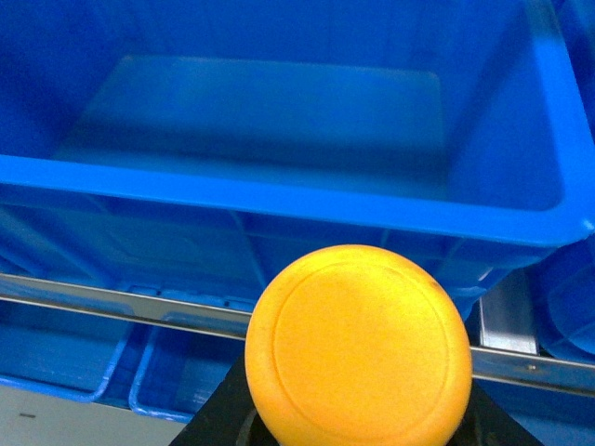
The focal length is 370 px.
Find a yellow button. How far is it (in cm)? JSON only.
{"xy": [361, 345], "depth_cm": 6.5}
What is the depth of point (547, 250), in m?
0.14
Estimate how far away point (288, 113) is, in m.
0.41
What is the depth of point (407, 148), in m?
0.37
